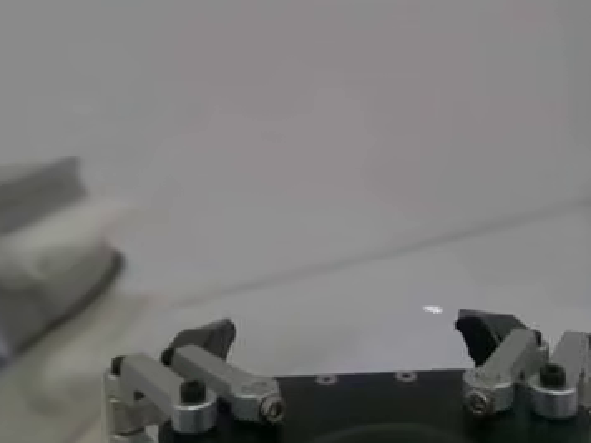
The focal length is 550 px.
<question>I want to know how far the spot at 47,408 is from the camera. Tell me briefly.</question>
<answer>The spot at 47,408 sits 27.2 cm from the camera.</answer>
<question>How far is the spot at 510,128 from where the picture was taken? Use a full sentence.</question>
<answer>As far as I can tell, the spot at 510,128 is 58.3 cm from the camera.</answer>
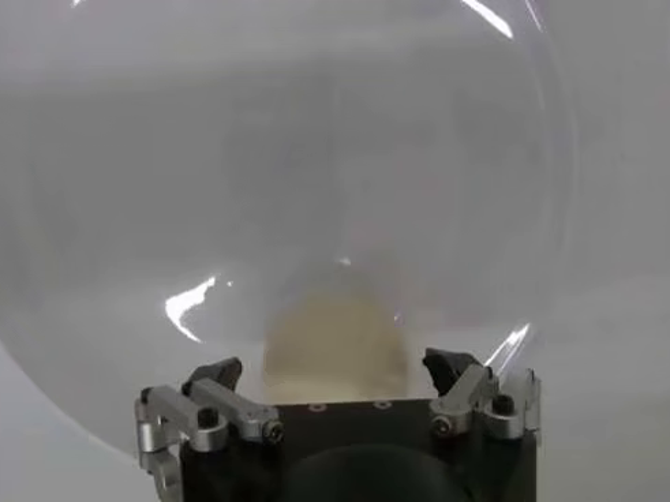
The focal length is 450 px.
<question>I want to know how far the spot at 279,435 is from the camera. Tell me briefly.</question>
<answer>The spot at 279,435 sits 14.3 cm from the camera.</answer>
<question>How far is the spot at 648,353 from where the picture was taken? Use a full sentence.</question>
<answer>As far as I can tell, the spot at 648,353 is 29.2 cm from the camera.</answer>
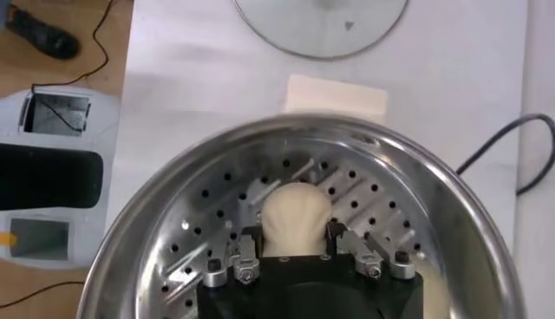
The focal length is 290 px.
<question>I want to know how far the spot at 408,12 is from the camera. Tell me briefly.</question>
<answer>The spot at 408,12 sits 41.7 cm from the camera.</answer>
<question>How far is the spot at 139,144 from where the picture was taken? Use a full sentence.</question>
<answer>As far as I can tell, the spot at 139,144 is 39.7 cm from the camera.</answer>
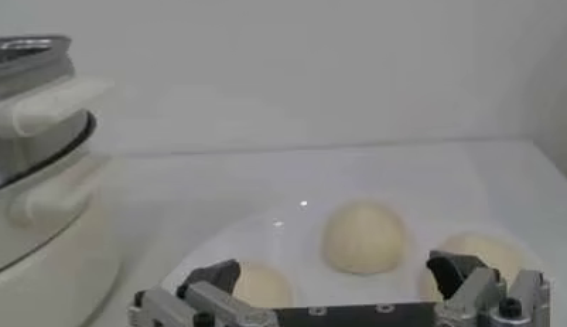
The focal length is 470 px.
<question>I want to know how far the buns at 364,235 is from the camera. Tell me briefly.</question>
<answer>The buns at 364,235 sit 43.2 cm from the camera.</answer>
<question>How far is the spot at 178,81 from where the picture was taken? Use a full sentence.</question>
<answer>As far as I can tell, the spot at 178,81 is 69.1 cm from the camera.</answer>
